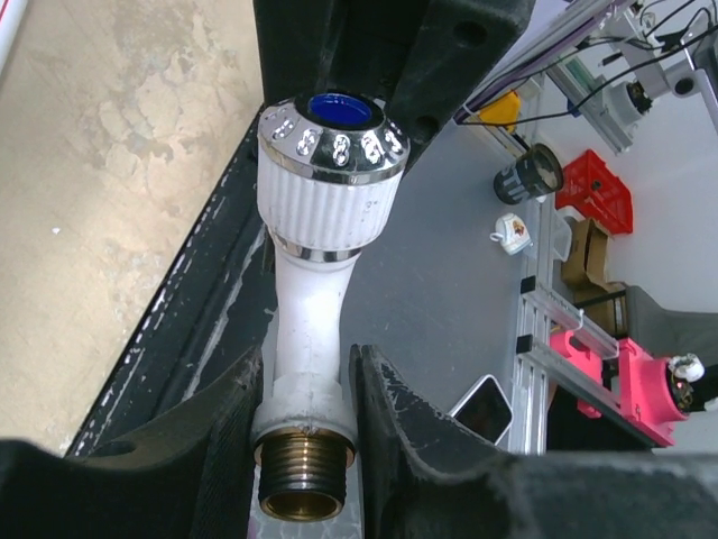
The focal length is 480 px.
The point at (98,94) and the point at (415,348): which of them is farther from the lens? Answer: The point at (415,348)
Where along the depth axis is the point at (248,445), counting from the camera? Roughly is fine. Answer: 10 cm
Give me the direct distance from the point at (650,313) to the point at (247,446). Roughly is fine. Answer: 245 cm
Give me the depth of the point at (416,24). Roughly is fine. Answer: 12 cm
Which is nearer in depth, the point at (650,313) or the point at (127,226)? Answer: The point at (127,226)
